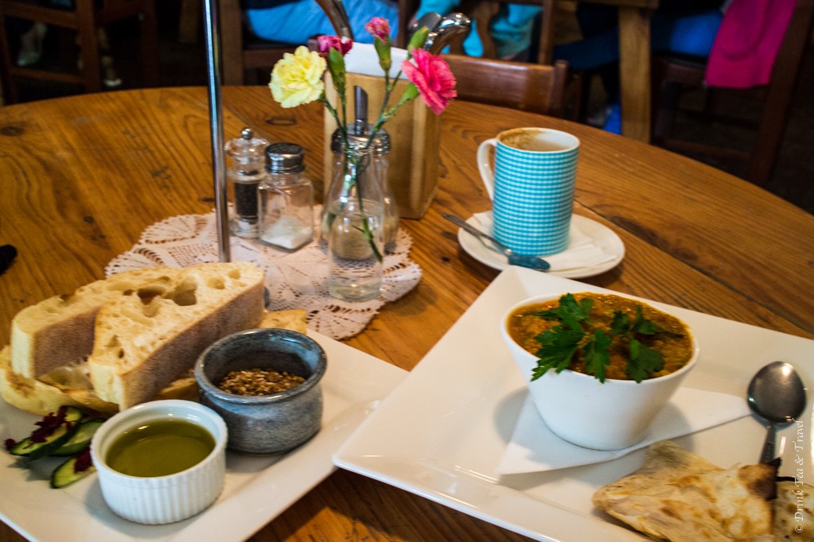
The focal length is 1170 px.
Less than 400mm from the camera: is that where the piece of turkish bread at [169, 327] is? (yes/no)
No
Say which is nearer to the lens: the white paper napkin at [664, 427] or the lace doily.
Going with the white paper napkin.
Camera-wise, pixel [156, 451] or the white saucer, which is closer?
Going with pixel [156, 451].
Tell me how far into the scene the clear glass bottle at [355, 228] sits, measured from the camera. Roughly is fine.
998mm from the camera.
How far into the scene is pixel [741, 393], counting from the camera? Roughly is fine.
Pixel [741, 393] sits about 884mm away.
